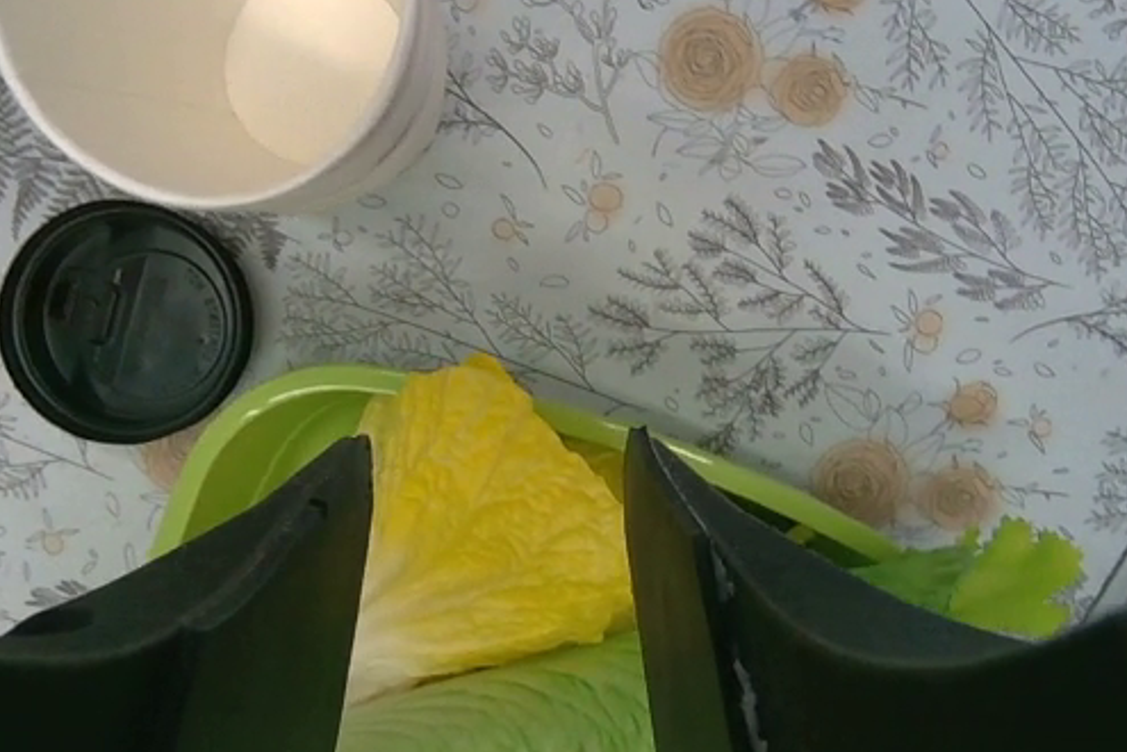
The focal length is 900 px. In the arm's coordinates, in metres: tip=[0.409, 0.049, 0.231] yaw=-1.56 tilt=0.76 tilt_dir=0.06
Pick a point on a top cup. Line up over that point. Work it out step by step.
Top cup: at (215, 10)
Spot straight below the gripper: (527, 328)
Error right in the image ≈ -0.091 m
Error up in the image ≈ 0.103 m
Image right, in the arm's axes = (cos(yaw), sin(yaw)) = (cos(-1.56), sin(-1.56)) = (0.011, -1.000)
Image up, in the arm's axes = (-sin(yaw), cos(yaw)) = (1.000, 0.011)
Move = error right × image right + error up × image up = -0.091 × (0.011, -1.000) + 0.103 × (1.000, 0.011) = (0.102, 0.092) m
New position = tip + move = (0.409, 0.049) + (0.102, 0.092) = (0.511, 0.141) m
Length of the move = √(0.102² + 0.092²) = 0.137 m
Lined up to begin with (within 0.02 m)? 0.137 ≥ 0.02, so no
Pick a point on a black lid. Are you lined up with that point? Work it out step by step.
Black lid: at (124, 324)
Spot straight below the gripper: (527, 328)
Error right in the image ≈ -0.158 m
Error up in the image ≈ 0.003 m
Image right, in the arm's axes = (cos(yaw), sin(yaw)) = (cos(-1.56), sin(-1.56)) = (0.011, -1.000)
Image up, in the arm's axes = (-sin(yaw), cos(yaw)) = (1.000, 0.011)
Move = error right × image right + error up × image up = -0.158 × (0.011, -1.000) + 0.003 × (1.000, 0.011) = (0.001, 0.158) m
New position = tip + move = (0.409, 0.049) + (0.001, 0.158) = (0.410, 0.207) m
Length of the move = √(0.001² + 0.158²) = 0.158 m
Lined up (within 0.02 m)? 0.158 ≥ 0.02, so no
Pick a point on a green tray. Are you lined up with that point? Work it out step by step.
Green tray: at (281, 422)
Spot straight below the gripper: (527, 328)
Error right in the image ≈ -0.082 m
Error up in the image ≈ -0.027 m
Image right, in the arm's axes = (cos(yaw), sin(yaw)) = (cos(-1.56), sin(-1.56)) = (0.011, -1.000)
Image up, in the arm's axes = (-sin(yaw), cos(yaw)) = (1.000, 0.011)
Move = error right × image right + error up × image up = -0.082 × (0.011, -1.000) + (-0.027) × (1.000, 0.011) = (-0.028, 0.082) m
New position = tip + move = (0.409, 0.049) + (-0.028, 0.082) = (0.381, 0.131) m
Length of the move = √((-0.028)² + 0.082²) = 0.087 m
Lined up (within 0.02 m)? 0.087 ≥ 0.02, so no
